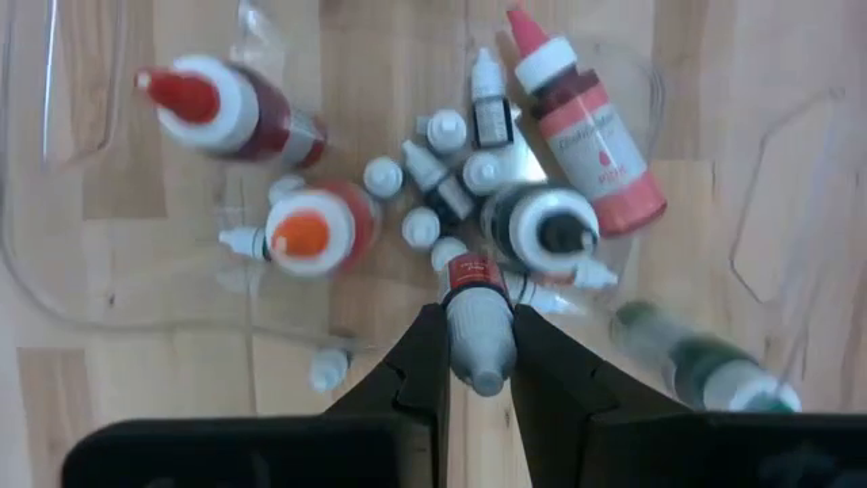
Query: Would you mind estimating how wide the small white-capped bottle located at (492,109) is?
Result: 1.6 cm
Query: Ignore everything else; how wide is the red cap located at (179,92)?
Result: 1.1 cm
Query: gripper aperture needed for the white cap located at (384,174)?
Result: 1.7 cm
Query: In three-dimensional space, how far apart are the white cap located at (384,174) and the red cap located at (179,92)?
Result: 8.6 cm
